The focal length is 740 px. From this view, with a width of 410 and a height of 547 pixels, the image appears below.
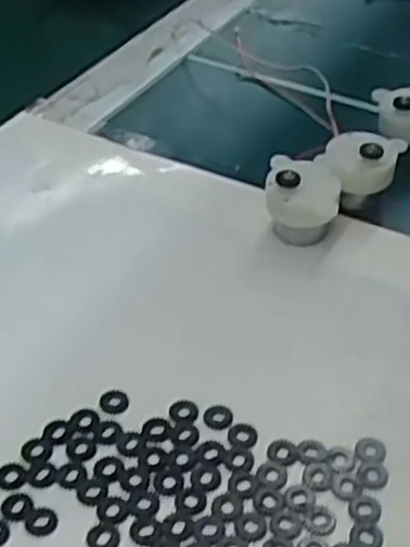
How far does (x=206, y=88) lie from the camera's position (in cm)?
45.9

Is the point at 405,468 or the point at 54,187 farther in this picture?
the point at 54,187

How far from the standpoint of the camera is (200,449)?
0.832 feet

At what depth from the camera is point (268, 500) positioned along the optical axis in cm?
23.8

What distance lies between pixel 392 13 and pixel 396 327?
0.949 feet

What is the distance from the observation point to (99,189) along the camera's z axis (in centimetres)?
37.0

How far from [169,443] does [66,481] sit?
0.123 ft

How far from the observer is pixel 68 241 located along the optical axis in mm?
344

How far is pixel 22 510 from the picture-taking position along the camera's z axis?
0.238 m

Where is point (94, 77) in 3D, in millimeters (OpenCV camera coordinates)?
(-61, -108, 444)

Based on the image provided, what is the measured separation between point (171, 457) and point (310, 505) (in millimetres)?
51

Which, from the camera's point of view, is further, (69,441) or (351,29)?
(351,29)

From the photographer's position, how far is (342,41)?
1.595 ft

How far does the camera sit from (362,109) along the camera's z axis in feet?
1.387

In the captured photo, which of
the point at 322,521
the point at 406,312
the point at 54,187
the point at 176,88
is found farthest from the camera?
the point at 176,88

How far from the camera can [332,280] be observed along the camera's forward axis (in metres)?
0.321

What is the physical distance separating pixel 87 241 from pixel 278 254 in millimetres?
86

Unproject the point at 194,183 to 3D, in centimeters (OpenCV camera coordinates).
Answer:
(-0.4, -4.2, 37.1)

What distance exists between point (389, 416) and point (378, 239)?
0.101m

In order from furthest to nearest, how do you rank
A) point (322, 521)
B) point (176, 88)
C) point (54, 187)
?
point (176, 88) → point (54, 187) → point (322, 521)

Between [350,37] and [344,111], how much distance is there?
0.275 feet

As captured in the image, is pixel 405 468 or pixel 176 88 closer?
pixel 405 468

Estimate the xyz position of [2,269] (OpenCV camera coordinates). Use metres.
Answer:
(-0.089, -0.001, 0.338)
